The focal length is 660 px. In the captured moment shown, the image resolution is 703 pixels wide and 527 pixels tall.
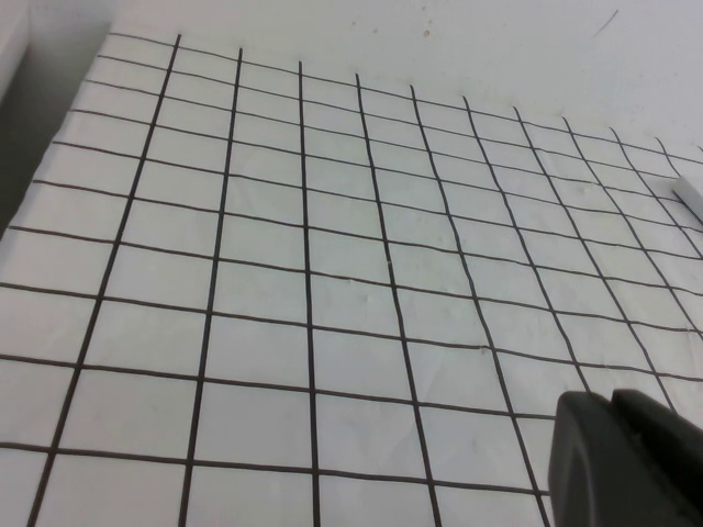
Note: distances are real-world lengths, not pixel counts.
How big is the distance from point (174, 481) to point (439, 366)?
0.468ft

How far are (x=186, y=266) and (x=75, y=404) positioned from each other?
0.10 metres

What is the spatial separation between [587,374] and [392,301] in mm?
110

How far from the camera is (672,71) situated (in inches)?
23.72

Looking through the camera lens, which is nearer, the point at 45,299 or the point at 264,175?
the point at 45,299

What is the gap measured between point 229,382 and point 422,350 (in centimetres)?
10.2

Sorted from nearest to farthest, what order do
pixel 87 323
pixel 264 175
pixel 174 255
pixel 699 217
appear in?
pixel 87 323 → pixel 174 255 → pixel 264 175 → pixel 699 217

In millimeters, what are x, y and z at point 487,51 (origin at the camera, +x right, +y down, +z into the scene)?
(122, -193, 582)

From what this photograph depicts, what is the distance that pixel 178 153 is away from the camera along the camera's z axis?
422 mm

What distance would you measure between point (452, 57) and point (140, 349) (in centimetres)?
41.0

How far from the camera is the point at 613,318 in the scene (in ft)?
1.32

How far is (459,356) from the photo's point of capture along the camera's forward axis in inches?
13.46

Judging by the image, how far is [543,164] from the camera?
1.791ft

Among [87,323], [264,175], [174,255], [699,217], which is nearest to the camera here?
[87,323]

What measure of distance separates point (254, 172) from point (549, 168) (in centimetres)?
25.4

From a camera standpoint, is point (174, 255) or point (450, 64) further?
point (450, 64)

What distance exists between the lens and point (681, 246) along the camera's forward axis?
1.635 ft

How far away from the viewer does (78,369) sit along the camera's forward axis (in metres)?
0.28

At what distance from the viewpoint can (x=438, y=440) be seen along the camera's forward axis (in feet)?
0.97

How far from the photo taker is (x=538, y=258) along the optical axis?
17.06 inches

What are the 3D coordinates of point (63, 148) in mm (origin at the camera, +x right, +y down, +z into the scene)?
(-168, -73, 395)

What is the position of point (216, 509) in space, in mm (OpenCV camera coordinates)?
(-48, 88, 246)

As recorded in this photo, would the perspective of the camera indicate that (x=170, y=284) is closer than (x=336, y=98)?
Yes
